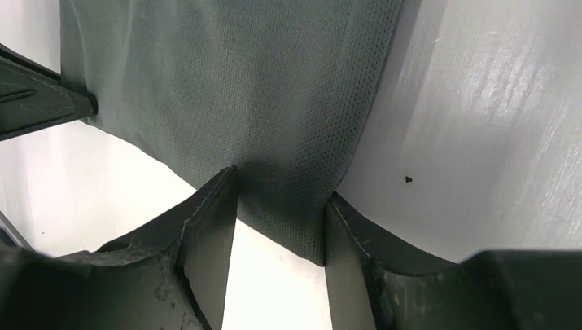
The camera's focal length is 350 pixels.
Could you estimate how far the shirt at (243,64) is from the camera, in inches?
5.8 inches

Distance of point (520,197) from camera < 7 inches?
yes

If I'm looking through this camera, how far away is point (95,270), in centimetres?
4.4 centimetres

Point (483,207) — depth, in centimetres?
11.8 centimetres

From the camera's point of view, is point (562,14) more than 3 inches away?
yes

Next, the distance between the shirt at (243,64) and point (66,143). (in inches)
9.4 inches

